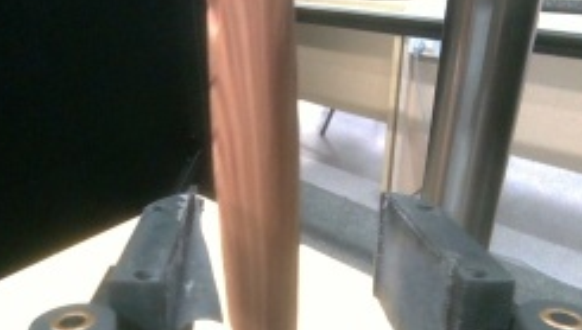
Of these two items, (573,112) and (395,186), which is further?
(395,186)

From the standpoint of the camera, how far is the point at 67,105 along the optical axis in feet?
3.375

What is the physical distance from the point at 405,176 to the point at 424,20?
1.005 m

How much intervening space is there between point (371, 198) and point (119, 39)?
1464 millimetres

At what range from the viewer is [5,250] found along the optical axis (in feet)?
3.242

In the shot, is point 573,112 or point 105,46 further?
point 573,112

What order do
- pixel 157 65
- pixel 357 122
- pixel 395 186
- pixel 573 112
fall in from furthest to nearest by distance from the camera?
pixel 357 122 → pixel 395 186 → pixel 573 112 → pixel 157 65

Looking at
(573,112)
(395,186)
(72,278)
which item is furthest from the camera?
(395,186)

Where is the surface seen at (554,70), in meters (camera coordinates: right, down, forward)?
(0.797, -0.286, 1.674)

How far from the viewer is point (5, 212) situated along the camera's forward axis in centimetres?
97.3

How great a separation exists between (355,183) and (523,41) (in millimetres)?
2326

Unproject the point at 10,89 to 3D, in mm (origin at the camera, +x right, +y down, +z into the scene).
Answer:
(-525, -143, 930)

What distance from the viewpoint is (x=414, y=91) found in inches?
77.51

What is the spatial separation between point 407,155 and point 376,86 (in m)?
0.301

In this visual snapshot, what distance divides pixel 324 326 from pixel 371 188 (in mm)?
1863

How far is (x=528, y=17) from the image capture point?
11.3cm

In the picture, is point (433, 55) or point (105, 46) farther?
point (433, 55)

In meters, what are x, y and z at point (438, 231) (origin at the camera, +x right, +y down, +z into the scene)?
(0.024, 0.011, 0.089)

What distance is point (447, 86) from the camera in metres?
0.121

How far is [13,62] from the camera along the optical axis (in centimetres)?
92.6

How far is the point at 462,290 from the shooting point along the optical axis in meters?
0.074

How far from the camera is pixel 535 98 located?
1.731m

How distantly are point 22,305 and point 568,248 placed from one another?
200.6cm
